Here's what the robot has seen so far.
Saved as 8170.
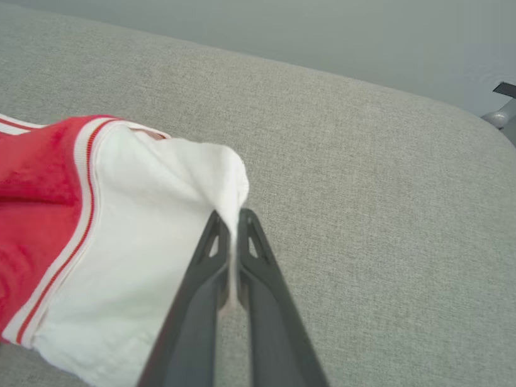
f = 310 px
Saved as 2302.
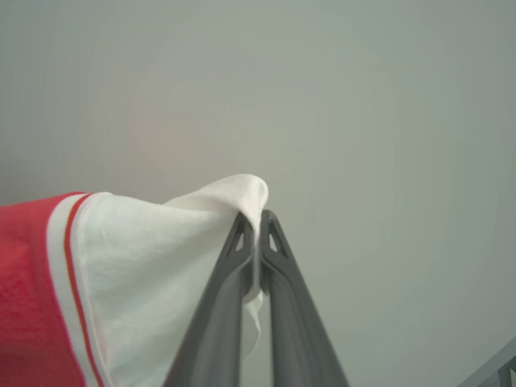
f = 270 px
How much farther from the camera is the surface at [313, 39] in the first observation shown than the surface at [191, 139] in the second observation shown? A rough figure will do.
23 cm
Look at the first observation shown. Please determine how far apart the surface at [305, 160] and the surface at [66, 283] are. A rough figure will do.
19 cm
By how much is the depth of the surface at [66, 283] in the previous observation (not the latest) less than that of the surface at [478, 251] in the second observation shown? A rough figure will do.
16 cm
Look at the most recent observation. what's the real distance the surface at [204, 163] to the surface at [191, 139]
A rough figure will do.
3 cm
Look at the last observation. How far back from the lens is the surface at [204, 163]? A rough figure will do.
27 cm
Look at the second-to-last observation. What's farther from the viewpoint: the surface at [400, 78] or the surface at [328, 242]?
the surface at [400, 78]
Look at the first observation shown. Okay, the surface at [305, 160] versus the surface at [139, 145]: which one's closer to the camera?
the surface at [139, 145]
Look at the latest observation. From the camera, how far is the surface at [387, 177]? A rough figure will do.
28 cm
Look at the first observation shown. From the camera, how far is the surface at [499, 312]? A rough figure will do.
24 cm
